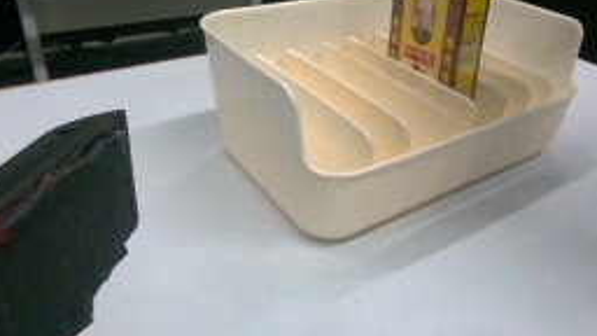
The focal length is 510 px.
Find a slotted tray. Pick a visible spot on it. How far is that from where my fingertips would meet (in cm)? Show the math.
Where the fingertips would meet: pixel (369, 151), depth ≈ 11.4 cm
Slotted tray: pixel (264, 117), depth ≈ 26.2 cm
Ahead = object depth - fingertip depth = 26.2 - 11.4 = 14.8 cm
Right of the fingertips ≈ -4.2 cm
Down from the fingertips ≈ -0.7 cm
Straight-line distance = √(ahead² + right² + down²) = √(14.8² + (-4.2)² + (-0.7)²) = 15.4 cm
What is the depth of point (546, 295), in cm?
25.0
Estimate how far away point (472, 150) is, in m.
0.298
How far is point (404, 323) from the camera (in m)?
0.230
